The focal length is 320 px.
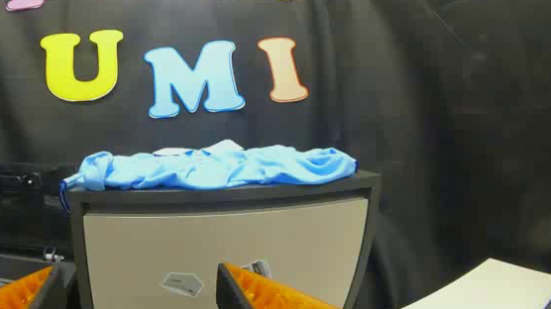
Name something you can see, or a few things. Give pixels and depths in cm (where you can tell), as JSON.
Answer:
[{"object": "white board", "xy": [486, 304]}, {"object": "beige cabinet", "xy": [226, 241], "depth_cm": 38.5}, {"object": "light blue garment", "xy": [212, 166], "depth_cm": 44.3}]

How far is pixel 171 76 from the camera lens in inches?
44.52

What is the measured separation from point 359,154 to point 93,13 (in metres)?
1.217

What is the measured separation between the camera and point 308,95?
1.282 meters

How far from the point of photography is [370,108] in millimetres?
1196

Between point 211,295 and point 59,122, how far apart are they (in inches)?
37.56

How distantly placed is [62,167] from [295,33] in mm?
1105

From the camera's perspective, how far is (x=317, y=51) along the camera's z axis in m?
1.312

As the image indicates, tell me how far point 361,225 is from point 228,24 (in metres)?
1.085

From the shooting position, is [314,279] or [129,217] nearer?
[129,217]

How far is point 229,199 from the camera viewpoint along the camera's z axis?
0.373 metres

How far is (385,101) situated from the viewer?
1142 millimetres

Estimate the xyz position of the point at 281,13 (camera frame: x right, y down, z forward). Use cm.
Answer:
(7.3, -67.8, 128.7)

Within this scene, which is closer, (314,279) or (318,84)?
(314,279)

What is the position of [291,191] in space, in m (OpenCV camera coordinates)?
(0.021, 0.050, 0.388)

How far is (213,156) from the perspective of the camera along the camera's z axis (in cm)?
54.5

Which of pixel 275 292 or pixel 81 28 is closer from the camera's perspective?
pixel 275 292

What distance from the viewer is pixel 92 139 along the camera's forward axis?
1.019m
